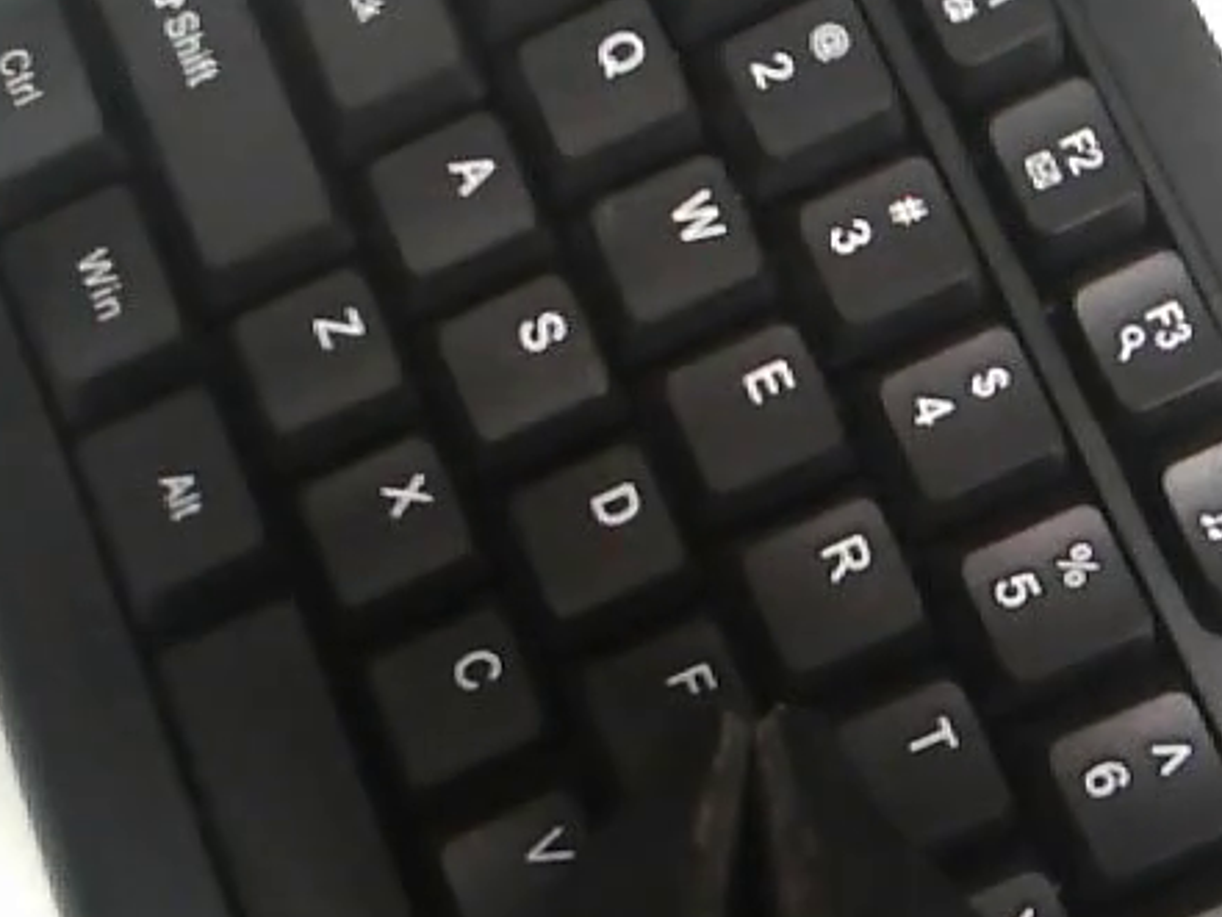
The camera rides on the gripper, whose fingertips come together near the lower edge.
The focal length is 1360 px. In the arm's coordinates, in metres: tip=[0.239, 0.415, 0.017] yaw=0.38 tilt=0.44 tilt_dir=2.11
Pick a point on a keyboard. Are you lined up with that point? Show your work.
Keyboard: at (508, 333)
Where the gripper would land: (754, 861)
Offset right in the image ≈ -0.026 m
Offset up in the image ≈ 0.051 m
Image right, in the arm's axes = (cos(yaw), sin(yaw)) = (cos(0.38), sin(0.38)) = (0.929, 0.371)
Image up, in the arm's axes = (-sin(yaw), cos(yaw)) = (-0.371, 0.929)
Move = offset right * image right + offset up * image up = -0.026 * (0.929, 0.371) + 0.051 * (-0.371, 0.929) = (-0.043, 0.038) m
New position = tip + move = (0.239, 0.415) + (-0.043, 0.038) = (0.196, 0.453) m
Distance to move = sqrt((-0.043)^2 + 0.038^2) = 0.057 m
Lined up (within 0.02 m)? 0.057 >= 0.02, so no
